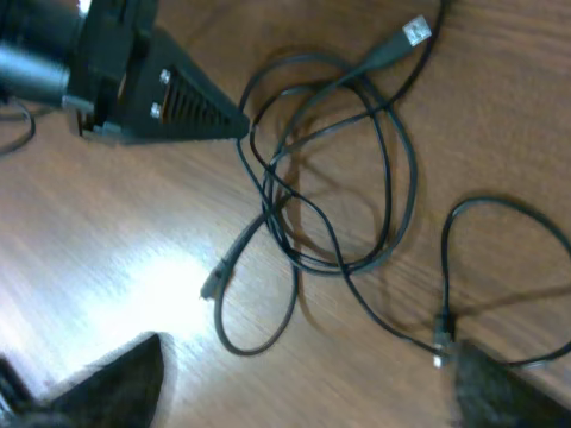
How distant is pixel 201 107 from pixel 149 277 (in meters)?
0.18

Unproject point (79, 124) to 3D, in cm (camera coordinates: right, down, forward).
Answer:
(-11.5, -5.0, 22.3)

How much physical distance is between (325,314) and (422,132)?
0.443 ft

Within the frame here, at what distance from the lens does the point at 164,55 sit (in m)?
0.23

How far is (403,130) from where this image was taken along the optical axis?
237mm

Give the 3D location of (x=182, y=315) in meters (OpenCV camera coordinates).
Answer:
(-0.086, 0.086, 0.333)

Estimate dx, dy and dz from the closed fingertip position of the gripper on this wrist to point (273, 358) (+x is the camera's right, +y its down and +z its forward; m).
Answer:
(-0.015, 0.071, 0.188)

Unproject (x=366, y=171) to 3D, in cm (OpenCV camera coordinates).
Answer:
(5.4, -2.8, 25.0)

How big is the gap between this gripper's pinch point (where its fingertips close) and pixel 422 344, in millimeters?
158

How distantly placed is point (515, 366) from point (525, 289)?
4.2cm

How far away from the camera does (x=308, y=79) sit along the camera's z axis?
10.87 inches

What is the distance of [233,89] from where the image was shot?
31.3 centimetres

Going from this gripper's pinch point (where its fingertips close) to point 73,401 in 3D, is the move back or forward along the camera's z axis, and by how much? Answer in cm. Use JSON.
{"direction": "back", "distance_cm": 3.1}

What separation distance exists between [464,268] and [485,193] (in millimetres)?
45

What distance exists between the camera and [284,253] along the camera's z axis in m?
0.28

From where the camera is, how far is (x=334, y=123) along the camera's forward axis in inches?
10.38

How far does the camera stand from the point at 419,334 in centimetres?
22.7

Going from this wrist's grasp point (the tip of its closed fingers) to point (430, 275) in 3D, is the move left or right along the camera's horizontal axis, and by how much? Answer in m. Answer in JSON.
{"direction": "right", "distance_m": 0.080}

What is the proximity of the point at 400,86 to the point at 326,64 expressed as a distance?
0.190ft

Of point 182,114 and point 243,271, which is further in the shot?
point 243,271

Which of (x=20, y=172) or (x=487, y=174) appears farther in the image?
(x=20, y=172)

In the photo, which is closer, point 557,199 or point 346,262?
point 557,199

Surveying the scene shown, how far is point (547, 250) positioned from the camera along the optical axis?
193 millimetres

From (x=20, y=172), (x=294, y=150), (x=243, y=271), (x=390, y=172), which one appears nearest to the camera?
(x=390, y=172)

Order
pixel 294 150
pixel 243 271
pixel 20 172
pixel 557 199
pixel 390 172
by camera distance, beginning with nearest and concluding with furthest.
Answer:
1. pixel 557 199
2. pixel 390 172
3. pixel 294 150
4. pixel 243 271
5. pixel 20 172

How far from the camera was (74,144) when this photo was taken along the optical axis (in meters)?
0.43

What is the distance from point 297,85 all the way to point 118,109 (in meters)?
0.12
